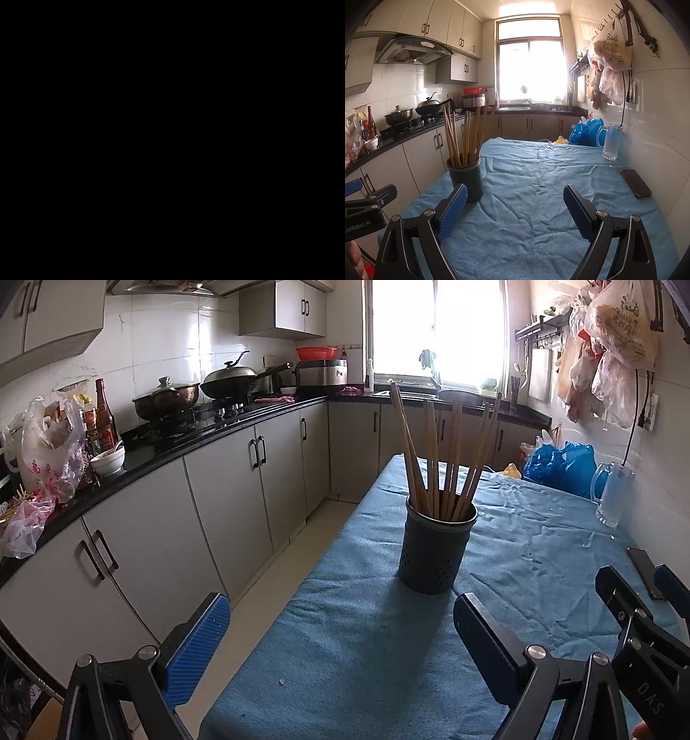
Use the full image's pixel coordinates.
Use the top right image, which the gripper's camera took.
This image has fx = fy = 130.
Is the chopsticks at (466, 138) less than 49 centimetres out from the lens? Yes or no? Answer: yes
How far is the cloth at (528, 226) from where the picture was taken? Answer: The cloth at (528, 226) sits about 23.0 centimetres away.
How much is the distance from the point at (514, 110) to the cloth at (528, 226)? Answer: Estimated: 152.4 centimetres.
Depth-wise, which is further back, the dark cup at (466, 178) or the point at (514, 110)? Answer: The point at (514, 110), it's more distant.
Work out how far the point at (612, 118) is from the camera's viewpoint. Answer: About 75.4 centimetres from the camera.
the camera and the point at (429, 100) less than 200 centimetres apart? Yes or no? Answer: yes
What depth does the camera see the point at (431, 218) at? Answer: 6.3 centimetres from the camera.
